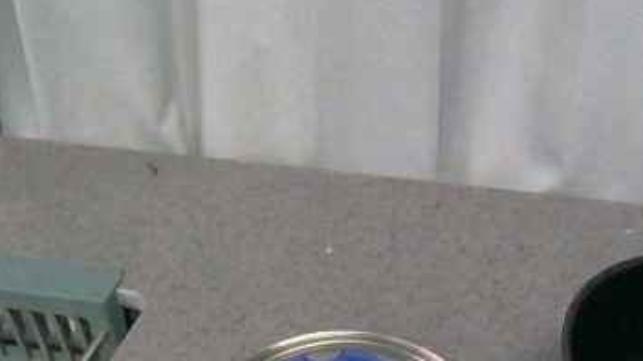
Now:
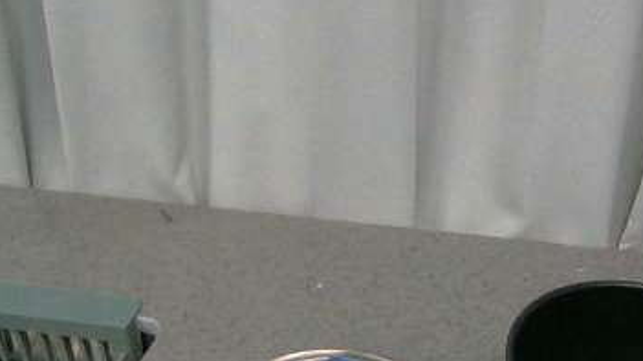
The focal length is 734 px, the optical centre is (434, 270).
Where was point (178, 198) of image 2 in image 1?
[166, 147]
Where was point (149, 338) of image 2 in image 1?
[132, 313]
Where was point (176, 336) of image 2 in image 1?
[163, 312]
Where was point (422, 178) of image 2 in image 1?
[446, 124]
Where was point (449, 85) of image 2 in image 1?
[480, 13]
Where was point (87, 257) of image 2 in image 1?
[61, 217]
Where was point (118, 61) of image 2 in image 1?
out of view
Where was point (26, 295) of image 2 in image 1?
out of view
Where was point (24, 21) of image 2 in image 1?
out of view
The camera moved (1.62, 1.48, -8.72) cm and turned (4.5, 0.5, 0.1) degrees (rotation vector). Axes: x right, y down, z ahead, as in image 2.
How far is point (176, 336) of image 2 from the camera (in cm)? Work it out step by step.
In image 1: (163, 312)
Lens distortion: small
Without the rotation = (163, 312) rotated by (-4.5, -0.5, -0.1) degrees = (154, 371)
Parallax in y = 371 - 336 = 35 px
Pixels from centre = 371 - 270 = 101 px
Depth = (focal length × move down - pixels from centre × move ahead) / parallax = (734 × 1.48 - 101 × (-8.72)) / 35 = (1086.32 - (-880.72)) / 35 = 1967.04 / 35 = 56.2 cm
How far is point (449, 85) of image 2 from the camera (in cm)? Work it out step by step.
In image 1: (480, 13)
Lens distortion: small
Without the rotation = (480, 13) rotated by (-4.5, -0.5, -0.1) degrees = (472, 76)
Parallax in x = 472 - 449 = 23 px
Pixels from centre = 472 - 434 = 38 px
Depth = (focal length × move right - pixels from centre × move ahead) / parallax = (734 × 1.62 - 38 × (-8.72)) / 23 = (1189.08 - (-331.36)) / 23 = 1520.44 / 23 = 66.1 cm
